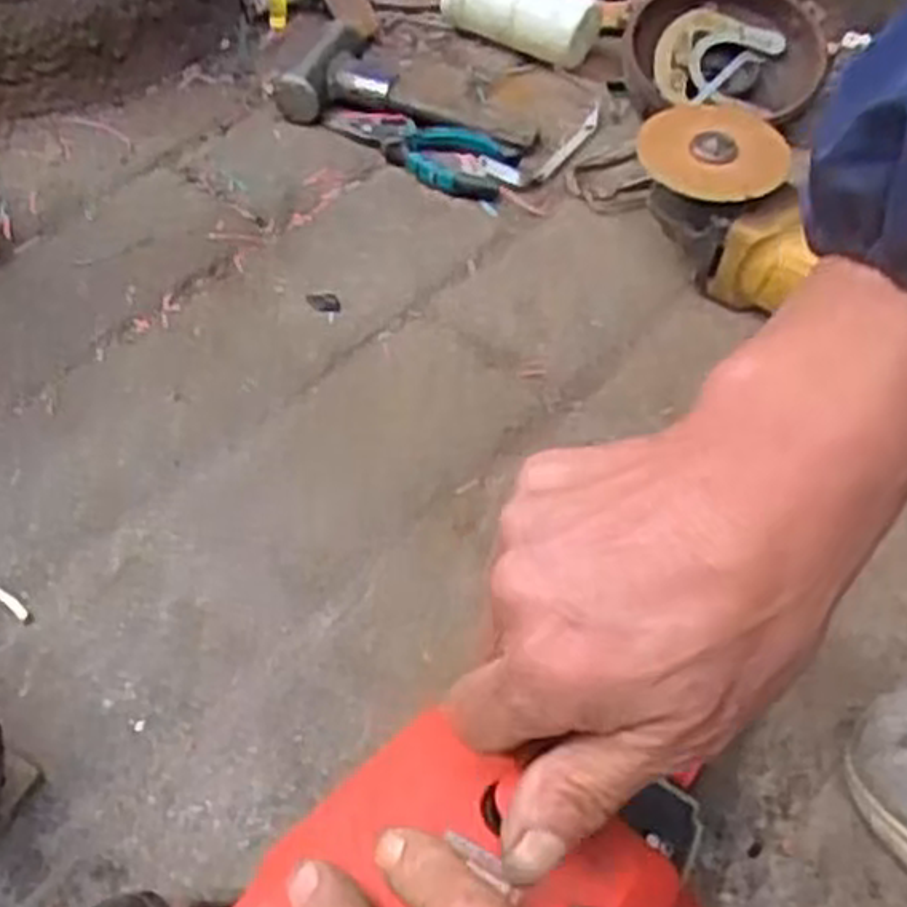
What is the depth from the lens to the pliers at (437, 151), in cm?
86.0
